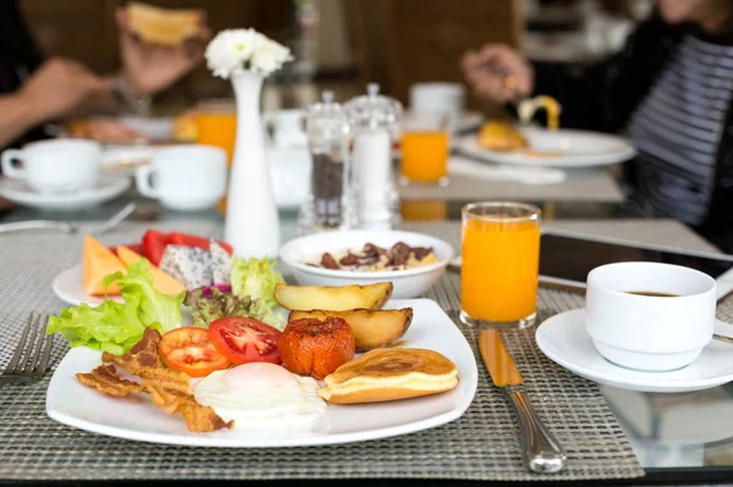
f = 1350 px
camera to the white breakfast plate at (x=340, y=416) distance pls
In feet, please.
3.0 ft.
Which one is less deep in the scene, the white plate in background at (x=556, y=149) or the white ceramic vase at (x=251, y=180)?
The white ceramic vase.
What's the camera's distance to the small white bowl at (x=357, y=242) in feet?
3.9 ft.
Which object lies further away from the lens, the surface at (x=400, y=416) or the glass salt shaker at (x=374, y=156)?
The glass salt shaker at (x=374, y=156).
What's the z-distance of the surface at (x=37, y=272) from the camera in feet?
4.0 ft.
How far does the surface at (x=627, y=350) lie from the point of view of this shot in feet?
3.2 ft.
